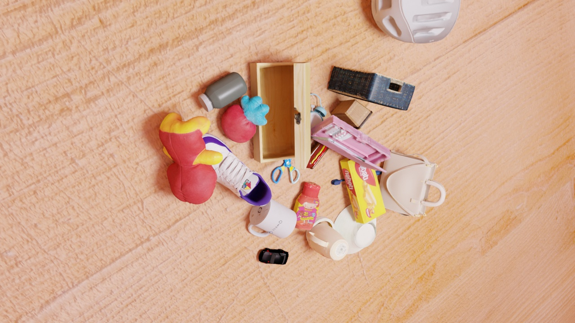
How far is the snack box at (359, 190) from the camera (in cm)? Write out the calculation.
Endpoints: (346, 158), (364, 223)
True span ~ 20.4 cm
Apparent span = sqrt((364 - 346)**2 + (223 - 158)**2) = 67 px
Focal length ~ 410 px
Depth = focal length * true span / apparent span = 410 * 20.4 / 67 = 124.8 cm
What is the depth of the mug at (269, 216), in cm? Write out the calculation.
Endpoints: (249, 219), (296, 219)
True span ~ 12.9 cm
Apparent span = 296 - 249 = 47 px
Depth = focal length * true span / apparent span = 410 * 12.9 / 47 = 112.5 cm
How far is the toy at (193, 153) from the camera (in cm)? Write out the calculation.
Endpoints: (177, 113), (196, 204)
True span ~ 20.9 cm
Apparent span = sqrt((196 - 177)**2 + (204 - 113)**2) = 93 px
Depth = focal length * true span / apparent span = 410 * 20.9 / 93 = 92.1 cm
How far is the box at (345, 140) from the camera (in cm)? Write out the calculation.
Endpoints: (310, 129), (385, 171)
True span ~ 23.0 cm
Apparent span = sqrt((385 - 310)**2 + (171 - 129)**2) = 86 px
Depth = focal length * true span / apparent span = 410 * 23.0 / 86 = 109.7 cm
